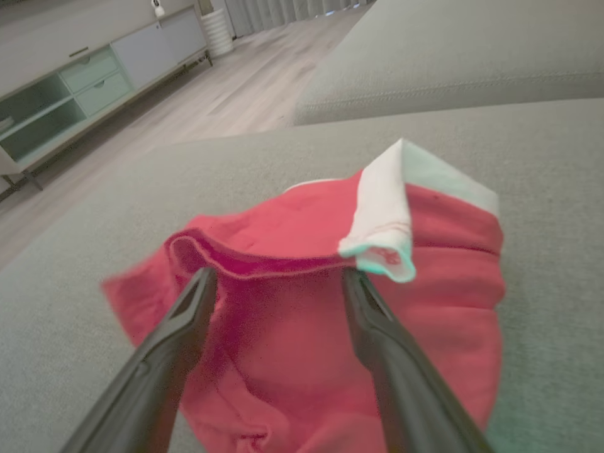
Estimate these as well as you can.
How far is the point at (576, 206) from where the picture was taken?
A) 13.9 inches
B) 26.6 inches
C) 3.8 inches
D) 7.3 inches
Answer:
D)
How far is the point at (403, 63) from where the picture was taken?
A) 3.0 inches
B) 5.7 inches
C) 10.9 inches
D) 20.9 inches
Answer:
D)
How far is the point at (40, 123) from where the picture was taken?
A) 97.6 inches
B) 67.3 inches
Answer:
B)
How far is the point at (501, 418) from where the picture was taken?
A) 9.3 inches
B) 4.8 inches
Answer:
B)
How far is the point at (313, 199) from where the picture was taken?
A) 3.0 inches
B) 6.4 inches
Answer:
B)
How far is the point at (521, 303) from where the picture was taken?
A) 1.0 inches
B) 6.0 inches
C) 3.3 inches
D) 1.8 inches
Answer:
B)
